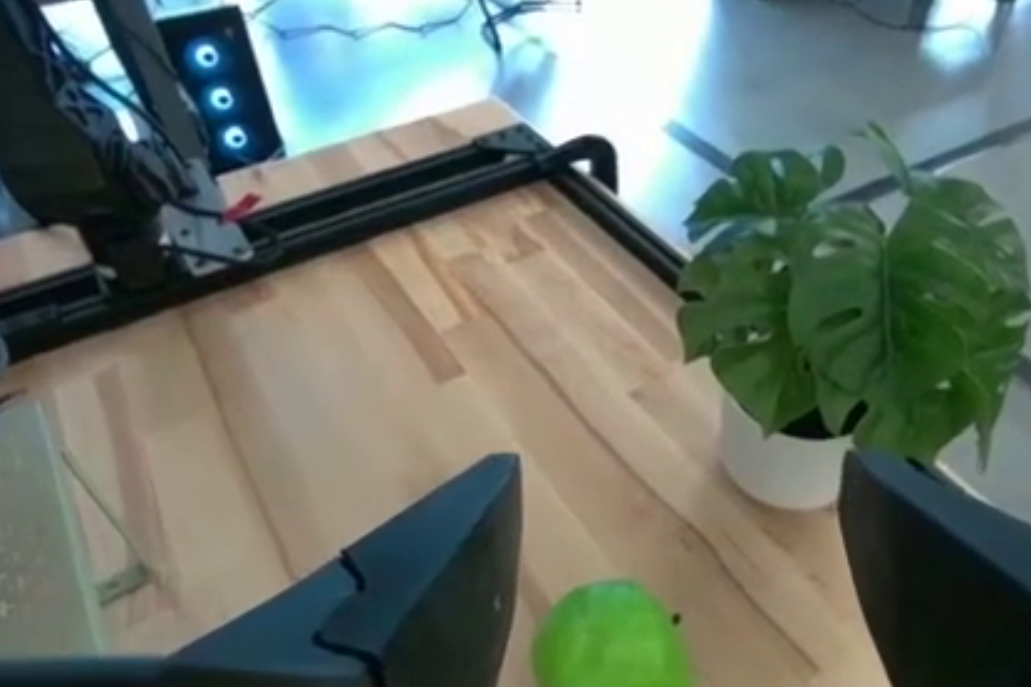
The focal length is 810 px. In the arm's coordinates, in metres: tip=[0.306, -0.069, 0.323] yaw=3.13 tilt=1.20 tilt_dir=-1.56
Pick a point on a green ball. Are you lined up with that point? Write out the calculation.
Green ball: pixel (613, 663)
Spot straight below the gripper: below the image
Gap right in the image ≈ -0.028 m
Gap up in the image ≈ 0.111 m
Image right, in the arm's axes = (cos(yaw), sin(yaw)) = (cos(3.13), sin(3.13)) = (-1.000, 0.012)
Image up, in the arm's axes = (-sin(yaw), cos(yaw)) = (-0.012, -1.000)
Move = gap right * image right + gap up * image up = -0.028 * (-1.000, 0.012) + 0.111 * (-0.012, -1.000) = (0.027, -0.111) m
Target = tip + move = (0.306, -0.069) + (0.027, -0.111) = (0.333, -0.180) m
Length of the move = sqrt(0.027^2 + (-0.111)^2) = 0.114 m
Lined up (within 0.02 m)? 0.114 >= 0.02, so no
